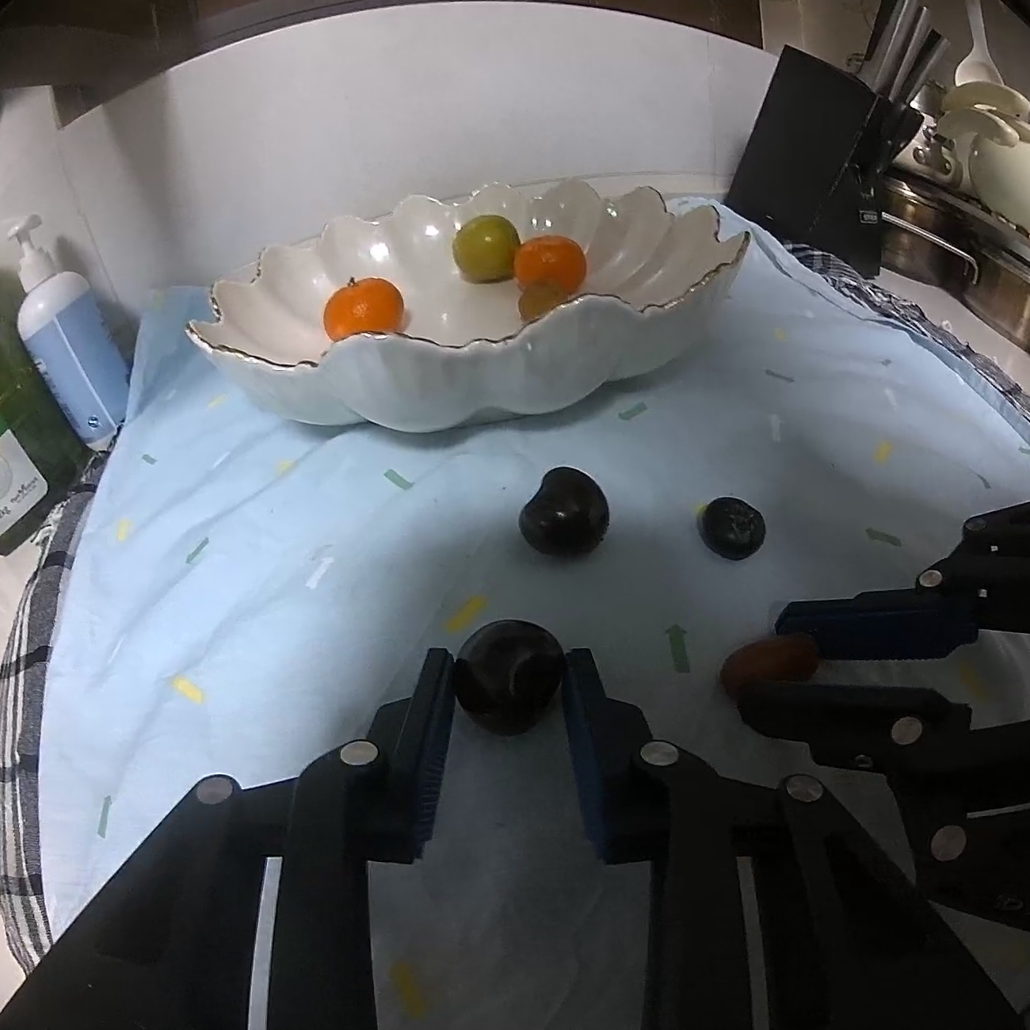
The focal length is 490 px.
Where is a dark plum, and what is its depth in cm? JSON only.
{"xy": [510, 674], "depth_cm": 11.2}
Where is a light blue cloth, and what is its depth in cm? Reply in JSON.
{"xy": [276, 595], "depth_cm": 15.7}
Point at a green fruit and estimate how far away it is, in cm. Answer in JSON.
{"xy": [486, 248], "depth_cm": 28.0}
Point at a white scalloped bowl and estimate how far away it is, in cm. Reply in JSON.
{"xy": [514, 373], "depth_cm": 14.9}
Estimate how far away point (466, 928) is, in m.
0.088
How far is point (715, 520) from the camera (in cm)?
14.9
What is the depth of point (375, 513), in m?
0.178
